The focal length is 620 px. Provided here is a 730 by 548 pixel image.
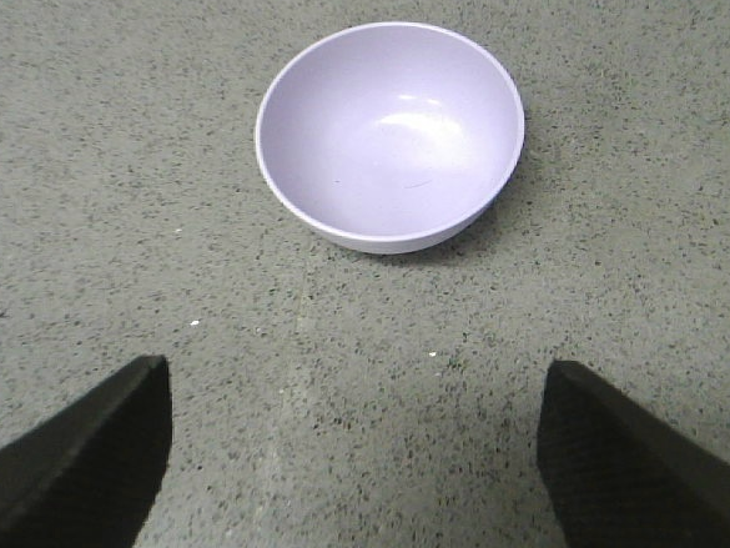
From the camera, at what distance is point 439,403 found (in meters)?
0.30

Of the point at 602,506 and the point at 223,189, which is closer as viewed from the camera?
the point at 602,506

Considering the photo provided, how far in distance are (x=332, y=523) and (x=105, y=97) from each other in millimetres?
302

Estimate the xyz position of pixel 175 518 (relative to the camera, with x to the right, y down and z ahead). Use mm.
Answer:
(-88, 114, 293)

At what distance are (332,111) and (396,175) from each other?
51 millimetres

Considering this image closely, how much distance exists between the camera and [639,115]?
361 mm

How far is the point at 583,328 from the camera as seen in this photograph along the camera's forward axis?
31.2 centimetres

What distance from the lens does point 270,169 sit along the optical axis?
0.30m

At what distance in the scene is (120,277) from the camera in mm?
348

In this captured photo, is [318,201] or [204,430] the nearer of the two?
[204,430]

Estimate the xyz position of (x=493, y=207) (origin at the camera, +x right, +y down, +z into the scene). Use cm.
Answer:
(7.1, -3.7, 34.2)

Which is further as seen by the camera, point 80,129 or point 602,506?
point 80,129

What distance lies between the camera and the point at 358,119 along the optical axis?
35.3 cm

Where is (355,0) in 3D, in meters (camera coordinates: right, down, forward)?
(-0.007, -0.189, 0.419)

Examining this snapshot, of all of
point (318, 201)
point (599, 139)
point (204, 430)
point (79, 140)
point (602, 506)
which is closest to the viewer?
point (602, 506)

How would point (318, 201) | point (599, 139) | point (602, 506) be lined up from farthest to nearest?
point (599, 139), point (318, 201), point (602, 506)

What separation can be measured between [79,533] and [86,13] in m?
0.46

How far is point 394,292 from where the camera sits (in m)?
0.33

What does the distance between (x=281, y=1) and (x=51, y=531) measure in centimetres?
42.1

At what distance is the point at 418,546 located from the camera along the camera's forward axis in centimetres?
27.9

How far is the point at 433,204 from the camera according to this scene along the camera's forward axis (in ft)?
1.10

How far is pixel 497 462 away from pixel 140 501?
22.2 cm

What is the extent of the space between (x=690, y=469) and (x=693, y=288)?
0.27m
